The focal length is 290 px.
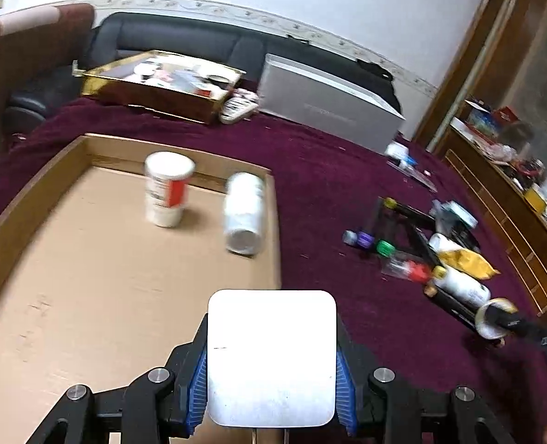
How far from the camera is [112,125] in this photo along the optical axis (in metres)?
0.324

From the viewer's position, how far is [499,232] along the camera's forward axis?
0.896 metres

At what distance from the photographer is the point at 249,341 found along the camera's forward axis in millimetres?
88

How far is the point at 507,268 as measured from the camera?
1.399 ft

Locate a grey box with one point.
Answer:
(328, 99)

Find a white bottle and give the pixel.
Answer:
[245, 215]

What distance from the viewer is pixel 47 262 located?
0.161m

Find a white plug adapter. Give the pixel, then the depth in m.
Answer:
[272, 367], 0.084 m

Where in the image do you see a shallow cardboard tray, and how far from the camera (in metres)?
[37, 270], 0.152 metres

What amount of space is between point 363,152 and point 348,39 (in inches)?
54.03

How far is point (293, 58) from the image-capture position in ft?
4.383

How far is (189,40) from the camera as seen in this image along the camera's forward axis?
1.198m

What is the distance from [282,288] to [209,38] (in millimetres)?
1452

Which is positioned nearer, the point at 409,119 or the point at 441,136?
the point at 441,136

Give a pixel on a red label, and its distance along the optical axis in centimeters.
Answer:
(172,199), 21.0 centimeters

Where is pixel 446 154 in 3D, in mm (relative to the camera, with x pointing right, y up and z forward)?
(946, 392, 1324)

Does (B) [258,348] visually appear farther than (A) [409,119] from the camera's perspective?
No

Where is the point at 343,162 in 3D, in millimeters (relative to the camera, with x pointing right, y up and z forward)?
(117, 101, 462)

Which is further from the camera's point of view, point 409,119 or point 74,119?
point 409,119

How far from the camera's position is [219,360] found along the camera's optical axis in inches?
3.35

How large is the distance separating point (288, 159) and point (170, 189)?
22.8cm

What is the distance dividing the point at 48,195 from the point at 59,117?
19.2 centimetres

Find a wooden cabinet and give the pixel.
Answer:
(522, 224)
